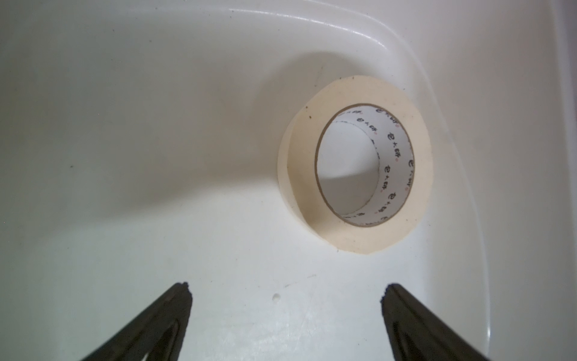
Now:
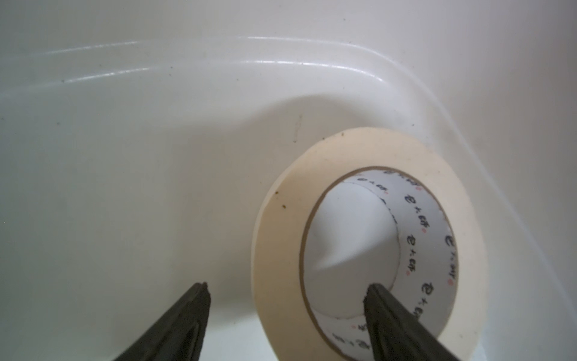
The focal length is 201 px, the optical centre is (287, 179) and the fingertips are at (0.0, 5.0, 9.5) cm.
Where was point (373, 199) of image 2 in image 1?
[365, 139]
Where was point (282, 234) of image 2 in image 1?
[306, 134]
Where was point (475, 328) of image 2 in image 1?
[417, 217]
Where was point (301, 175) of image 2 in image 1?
[323, 99]
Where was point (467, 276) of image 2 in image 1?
[418, 186]
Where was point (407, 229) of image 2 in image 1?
[386, 161]
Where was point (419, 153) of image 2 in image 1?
[402, 101]
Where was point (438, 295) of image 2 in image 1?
[397, 198]
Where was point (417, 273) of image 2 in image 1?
[387, 189]
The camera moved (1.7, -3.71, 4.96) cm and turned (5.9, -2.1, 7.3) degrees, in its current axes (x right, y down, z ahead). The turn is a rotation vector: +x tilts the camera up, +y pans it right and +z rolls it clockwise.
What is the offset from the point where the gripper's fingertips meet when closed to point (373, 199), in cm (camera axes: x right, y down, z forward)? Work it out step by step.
Same point in image 1: (365, 139)
Lens distortion: small, but non-square pixels can throw off triangulation
Estimated depth ≈ 13.1 cm
Right of the camera = (x - centre x) · depth / focal length = (373 - 287) · 13.1 / 201 = 5.6 cm
Down from the camera = (y - centre y) · depth / focal length = (199 - 179) · 13.1 / 201 = 1.3 cm
From the fingertips = (right, down, depth) - fingertips = (5.6, 1.3, 13.1) - (0.0, 5.0, 9.5) = (5.6, -3.7, 3.6) cm
Between the fingers? no
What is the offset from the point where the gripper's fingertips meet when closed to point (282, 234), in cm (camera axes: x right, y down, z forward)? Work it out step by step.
Same point in image 1: (306, 134)
Lens distortion: small, but non-square pixels can throw off triangulation
Estimated depth ≈ 8.3 cm
Right of the camera ≈ -0.2 cm
Down from the camera ≈ 2.1 cm
From the fingertips = (right, down, depth) - fingertips = (-0.2, 2.1, 8.3) - (0.0, 5.0, 9.5) = (-0.2, -2.9, -1.2) cm
Between the fingers? no
